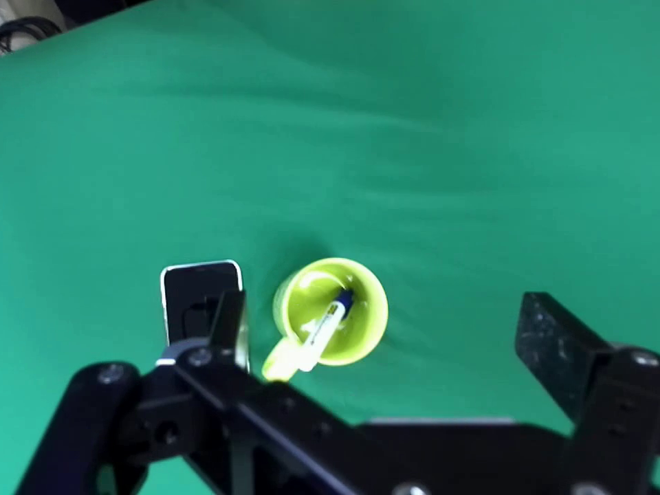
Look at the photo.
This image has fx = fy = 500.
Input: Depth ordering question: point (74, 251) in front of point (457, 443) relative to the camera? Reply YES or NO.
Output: NO
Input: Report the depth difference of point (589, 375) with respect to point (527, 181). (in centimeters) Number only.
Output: -43.2
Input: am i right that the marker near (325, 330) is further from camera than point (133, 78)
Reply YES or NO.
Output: NO
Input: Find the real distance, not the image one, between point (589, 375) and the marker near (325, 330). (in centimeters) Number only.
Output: 28.6
